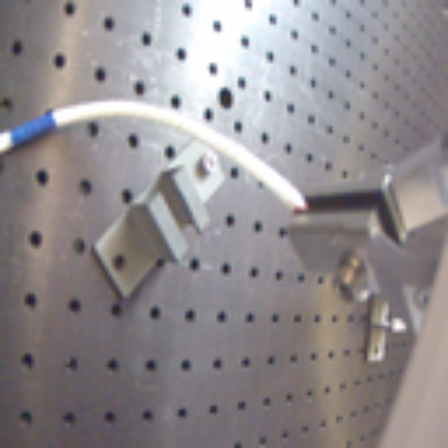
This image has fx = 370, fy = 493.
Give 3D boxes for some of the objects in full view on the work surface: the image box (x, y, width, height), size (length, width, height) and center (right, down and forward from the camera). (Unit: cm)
- gray metal bracket: [94, 144, 130, 154]; [8.6, 3.0, 2.9]; [-3.0, -0.6, 20.4] cm

